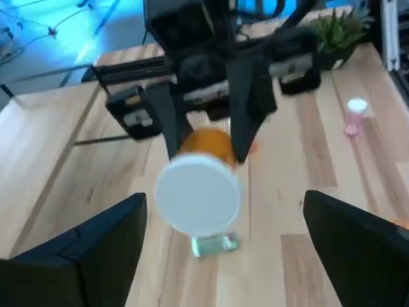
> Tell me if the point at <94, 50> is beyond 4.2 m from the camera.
No.
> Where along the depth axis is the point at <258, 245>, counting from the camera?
Around 0.389 m.
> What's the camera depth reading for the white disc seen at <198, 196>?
Around 0.139 m.
